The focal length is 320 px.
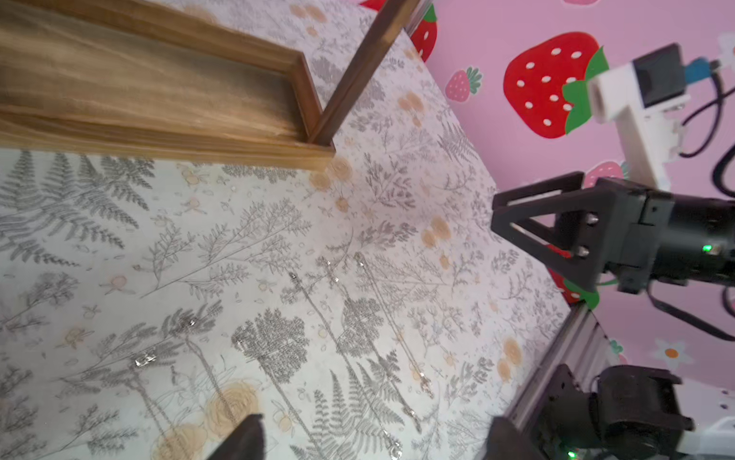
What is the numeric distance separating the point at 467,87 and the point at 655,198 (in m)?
0.612

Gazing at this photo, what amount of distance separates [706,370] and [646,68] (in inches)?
24.93

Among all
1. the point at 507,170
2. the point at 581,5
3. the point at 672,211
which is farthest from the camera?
the point at 507,170

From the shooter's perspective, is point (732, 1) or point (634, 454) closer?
point (634, 454)

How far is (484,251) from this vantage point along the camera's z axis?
511 mm

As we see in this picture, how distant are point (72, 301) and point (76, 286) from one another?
0.41 inches

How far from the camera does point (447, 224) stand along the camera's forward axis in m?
0.489

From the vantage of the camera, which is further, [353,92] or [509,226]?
[353,92]

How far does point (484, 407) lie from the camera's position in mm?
375

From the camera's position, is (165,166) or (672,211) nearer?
(672,211)

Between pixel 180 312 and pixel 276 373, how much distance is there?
0.089 m

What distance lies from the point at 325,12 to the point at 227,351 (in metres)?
0.536

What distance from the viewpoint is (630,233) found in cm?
19.4

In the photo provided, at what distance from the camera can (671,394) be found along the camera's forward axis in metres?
0.334

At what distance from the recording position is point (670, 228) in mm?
192

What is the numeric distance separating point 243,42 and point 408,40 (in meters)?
0.421

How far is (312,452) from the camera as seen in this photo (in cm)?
26.0

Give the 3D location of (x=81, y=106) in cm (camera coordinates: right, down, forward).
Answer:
(-24.0, -9.7, 28.8)

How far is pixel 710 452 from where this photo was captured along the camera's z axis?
0.301m

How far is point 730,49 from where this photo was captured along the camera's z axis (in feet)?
1.452

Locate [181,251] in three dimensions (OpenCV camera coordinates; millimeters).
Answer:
(-155, 17, 278)

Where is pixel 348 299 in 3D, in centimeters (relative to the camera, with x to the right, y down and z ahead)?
(-2.0, 7.0, 34.1)

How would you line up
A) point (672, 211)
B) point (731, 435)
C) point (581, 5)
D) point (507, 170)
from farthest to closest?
point (507, 170) > point (581, 5) > point (731, 435) > point (672, 211)
